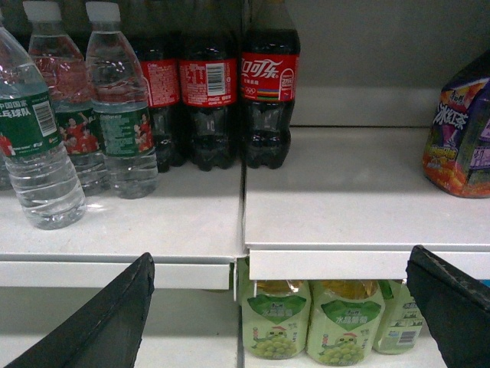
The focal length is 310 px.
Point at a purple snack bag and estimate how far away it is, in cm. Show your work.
Pixel: (459, 130)
Endpoints: (455, 74), (455, 195)
Size in the image = 195 - 74 = 121 px
True size ≈ 15.0 cm
Depth = focal length × true size / size in the image = 310 × 15.0 / 121 = 38.4 cm
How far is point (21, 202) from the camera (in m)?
0.32
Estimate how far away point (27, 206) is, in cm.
32.4
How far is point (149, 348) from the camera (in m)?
0.49
